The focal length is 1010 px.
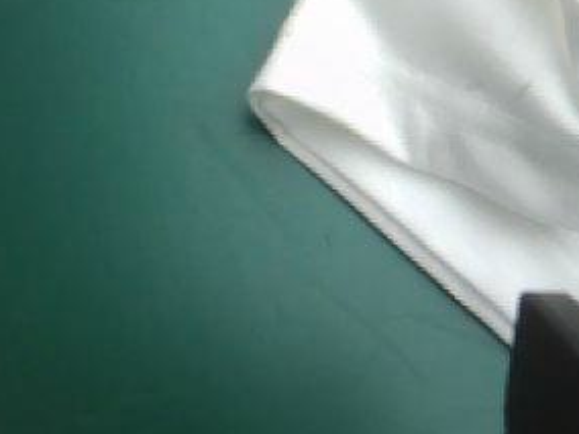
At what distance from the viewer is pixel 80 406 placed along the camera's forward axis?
23.2 centimetres

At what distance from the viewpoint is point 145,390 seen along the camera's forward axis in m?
0.234

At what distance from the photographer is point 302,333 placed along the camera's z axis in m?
0.238

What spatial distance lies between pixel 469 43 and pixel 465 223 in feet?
0.140

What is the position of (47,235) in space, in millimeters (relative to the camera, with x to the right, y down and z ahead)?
(-57, 4, 238)

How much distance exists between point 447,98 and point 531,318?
13.4 centimetres

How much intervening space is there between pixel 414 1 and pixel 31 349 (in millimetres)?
120

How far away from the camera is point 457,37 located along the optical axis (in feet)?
0.770

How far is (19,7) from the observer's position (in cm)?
24.8

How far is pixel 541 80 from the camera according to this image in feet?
0.771

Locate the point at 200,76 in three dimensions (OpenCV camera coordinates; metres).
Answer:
(-0.022, -0.035, 0.248)

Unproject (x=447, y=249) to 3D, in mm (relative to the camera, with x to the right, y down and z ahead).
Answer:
(37, 7, 243)

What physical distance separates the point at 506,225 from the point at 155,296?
0.085 m

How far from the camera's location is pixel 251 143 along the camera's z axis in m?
0.246

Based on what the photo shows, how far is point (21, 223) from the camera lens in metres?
0.238

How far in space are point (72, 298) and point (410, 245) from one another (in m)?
0.080

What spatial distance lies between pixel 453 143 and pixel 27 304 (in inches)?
4.22

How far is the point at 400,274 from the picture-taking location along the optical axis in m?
0.243
